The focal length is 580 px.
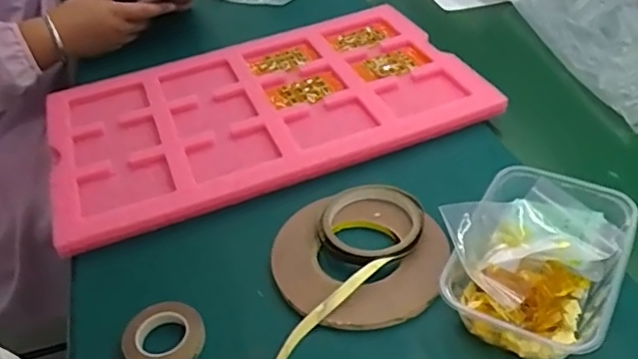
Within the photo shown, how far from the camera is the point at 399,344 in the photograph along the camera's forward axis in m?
0.456

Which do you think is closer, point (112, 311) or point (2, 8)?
point (112, 311)

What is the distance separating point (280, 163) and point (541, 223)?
259mm

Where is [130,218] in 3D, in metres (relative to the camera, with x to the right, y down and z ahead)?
(-0.186, 0.038, 0.568)

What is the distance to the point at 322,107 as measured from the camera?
0.685 metres

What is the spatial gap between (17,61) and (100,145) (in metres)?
0.239

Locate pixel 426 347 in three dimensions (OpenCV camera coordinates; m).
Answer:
(0.084, 0.131, 0.453)

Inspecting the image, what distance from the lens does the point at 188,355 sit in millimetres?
450

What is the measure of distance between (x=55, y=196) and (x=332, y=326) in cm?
33.8

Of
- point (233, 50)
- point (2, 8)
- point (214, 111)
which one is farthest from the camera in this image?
point (2, 8)

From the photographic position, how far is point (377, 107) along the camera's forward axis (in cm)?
65.7

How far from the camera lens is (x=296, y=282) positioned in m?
0.498

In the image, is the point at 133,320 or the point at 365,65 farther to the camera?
the point at 365,65

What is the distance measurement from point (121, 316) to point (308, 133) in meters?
0.276

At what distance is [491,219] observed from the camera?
0.493 meters

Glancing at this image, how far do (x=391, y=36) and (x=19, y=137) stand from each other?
593 millimetres

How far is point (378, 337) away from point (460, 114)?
0.925 ft

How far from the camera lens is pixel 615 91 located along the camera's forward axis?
656 mm

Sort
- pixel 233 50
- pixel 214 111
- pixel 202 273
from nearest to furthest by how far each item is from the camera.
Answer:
pixel 202 273, pixel 214 111, pixel 233 50

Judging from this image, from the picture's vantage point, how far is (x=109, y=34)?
3.013 feet

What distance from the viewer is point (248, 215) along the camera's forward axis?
0.578 meters

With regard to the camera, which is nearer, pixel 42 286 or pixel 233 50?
pixel 233 50

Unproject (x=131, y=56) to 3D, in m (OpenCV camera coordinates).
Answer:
(-0.279, -0.183, 0.858)
